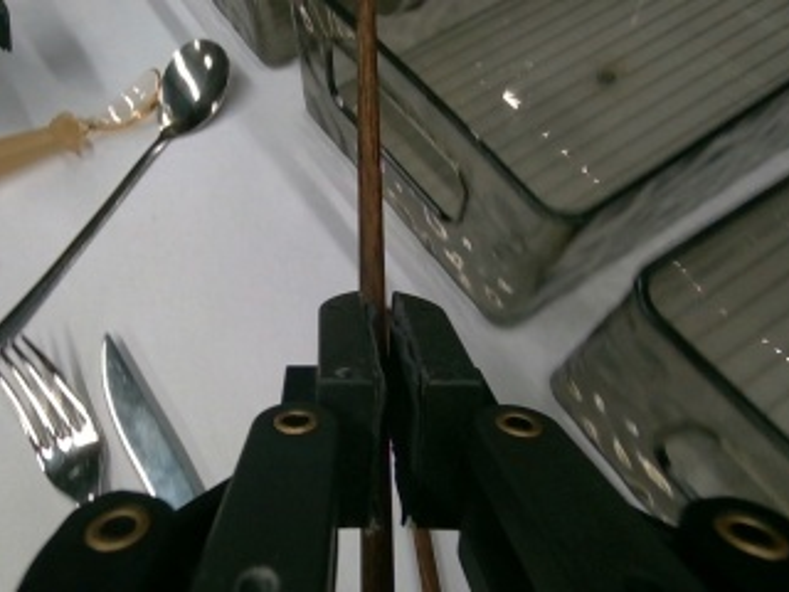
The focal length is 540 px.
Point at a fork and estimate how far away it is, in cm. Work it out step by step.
Location: (60, 425)
Opposite edges: (25, 433), (82, 403)
Size in pixels = √((82 − 25)² + (433 − 403)²) = 64 px
Actual size ≈ 2.4 cm
Distance from the camera = focal length × actual size ÷ size in pixels = 540 × 2.4 ÷ 64 = 20.2 cm
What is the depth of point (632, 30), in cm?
26.8
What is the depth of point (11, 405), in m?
0.21
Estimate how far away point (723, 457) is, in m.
0.13
